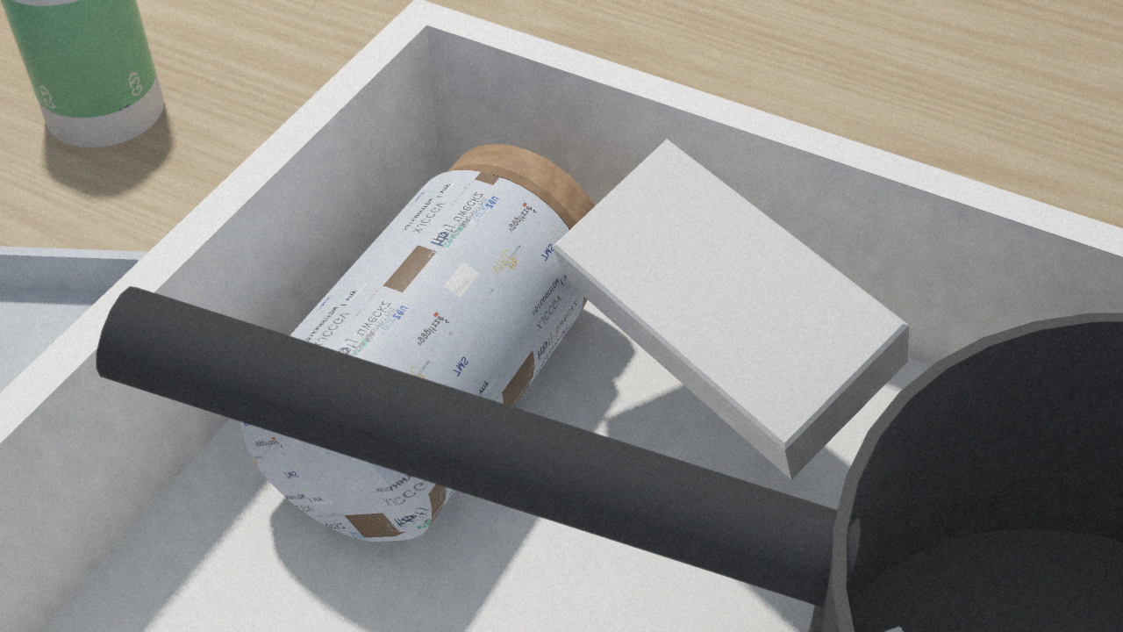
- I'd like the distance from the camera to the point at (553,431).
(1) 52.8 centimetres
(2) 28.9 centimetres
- 2
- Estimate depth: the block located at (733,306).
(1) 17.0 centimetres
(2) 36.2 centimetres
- 2
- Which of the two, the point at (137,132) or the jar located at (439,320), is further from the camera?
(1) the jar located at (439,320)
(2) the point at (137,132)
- 2
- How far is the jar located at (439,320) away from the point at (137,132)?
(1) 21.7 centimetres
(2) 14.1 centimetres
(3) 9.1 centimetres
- 1
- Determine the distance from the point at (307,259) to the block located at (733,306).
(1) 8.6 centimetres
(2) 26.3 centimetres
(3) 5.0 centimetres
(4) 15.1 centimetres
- 4
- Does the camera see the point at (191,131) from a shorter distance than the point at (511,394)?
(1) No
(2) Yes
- 1
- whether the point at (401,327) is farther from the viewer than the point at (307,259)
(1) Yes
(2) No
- 2
